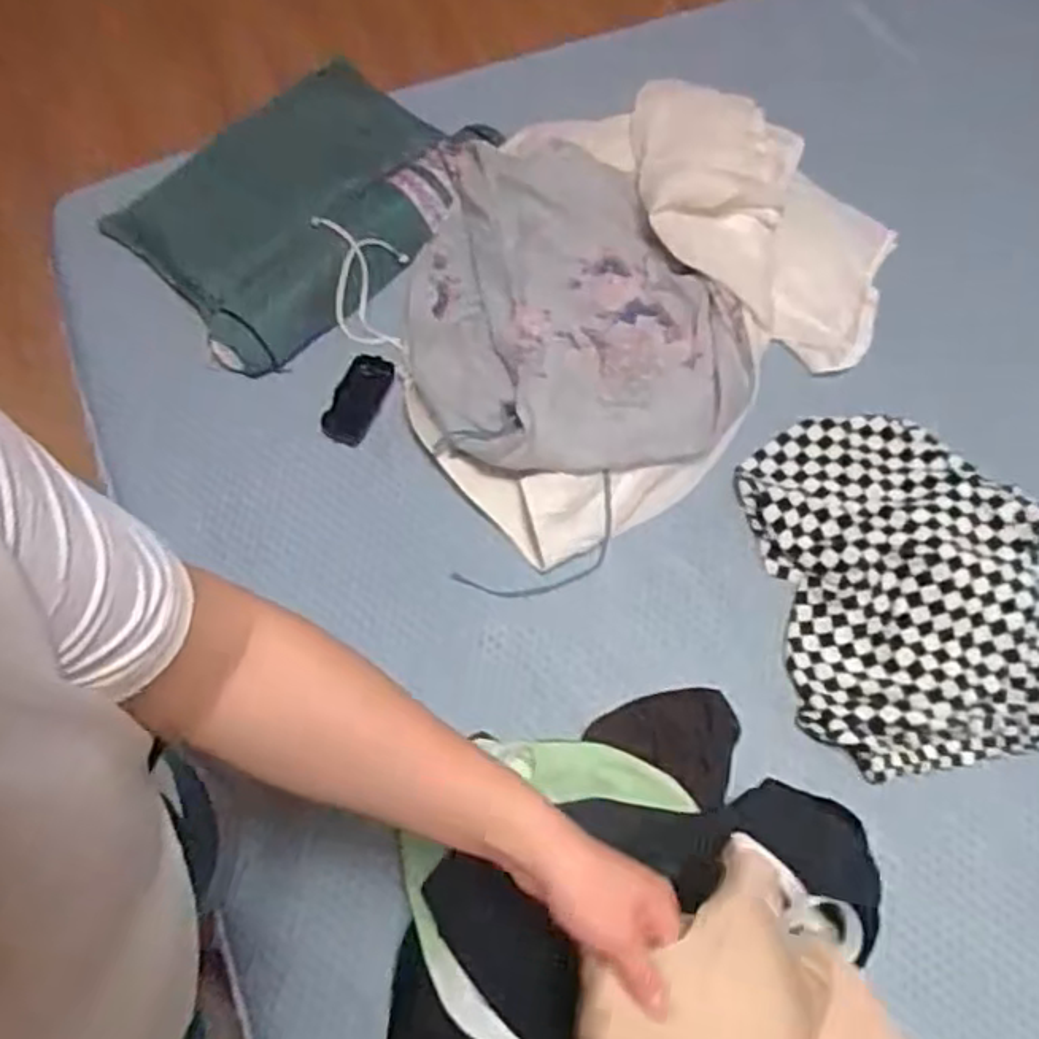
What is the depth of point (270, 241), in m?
1.10
